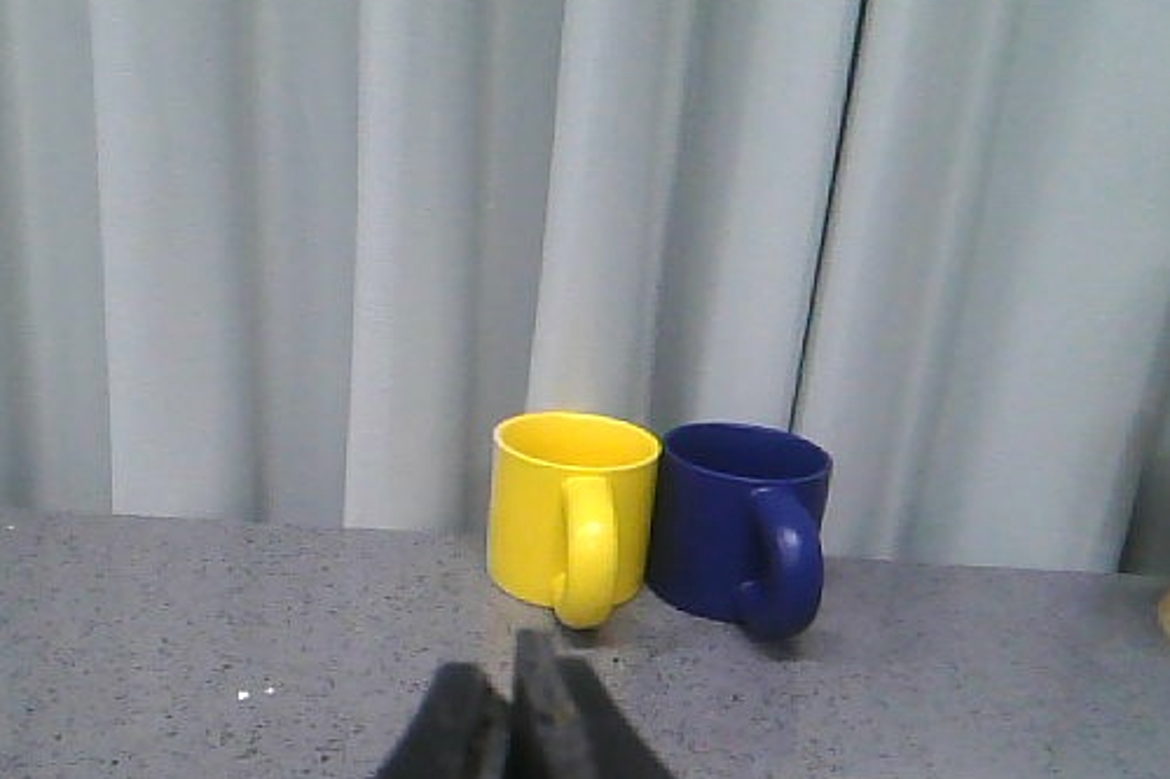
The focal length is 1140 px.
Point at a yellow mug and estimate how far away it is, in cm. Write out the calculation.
Position in the image: (576, 473)
Edge pixels: (489, 514), (648, 525)
Apparent size = √((648 − 489)² + (525 − 514)²) = 159 px
Real size ≈ 8.5 cm
Distance = focal length × real size ÷ apparent size = 1140 × 8.5 ÷ 159 = 60.9 cm
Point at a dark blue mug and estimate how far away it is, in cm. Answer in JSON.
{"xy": [742, 490], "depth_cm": 57.0}
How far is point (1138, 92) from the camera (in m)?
0.59
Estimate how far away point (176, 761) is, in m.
0.46
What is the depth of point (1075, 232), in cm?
61.8
